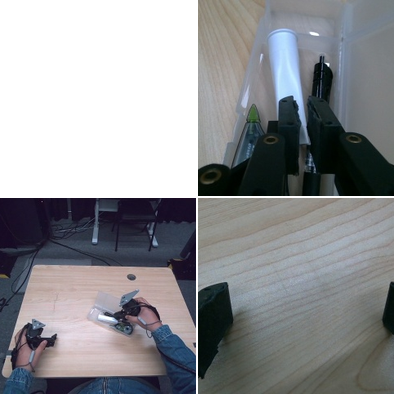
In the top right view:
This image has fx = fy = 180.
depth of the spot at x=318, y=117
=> 85 mm
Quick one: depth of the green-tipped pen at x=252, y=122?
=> 119 mm
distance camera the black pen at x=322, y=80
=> 144 mm
